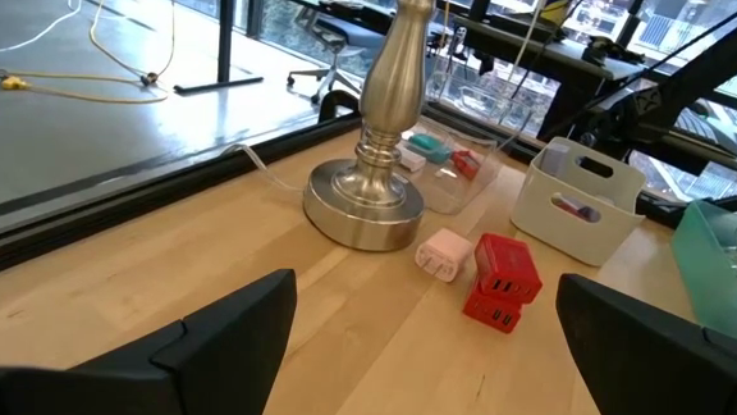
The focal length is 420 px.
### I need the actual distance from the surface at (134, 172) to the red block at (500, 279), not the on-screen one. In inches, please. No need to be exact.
80

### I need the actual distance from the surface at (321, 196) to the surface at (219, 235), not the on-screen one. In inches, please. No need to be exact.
4

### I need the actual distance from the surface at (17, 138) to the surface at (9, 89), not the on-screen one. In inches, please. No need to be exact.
23

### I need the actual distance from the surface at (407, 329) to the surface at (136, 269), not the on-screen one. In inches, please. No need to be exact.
9

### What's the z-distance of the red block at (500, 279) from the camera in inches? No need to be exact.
13

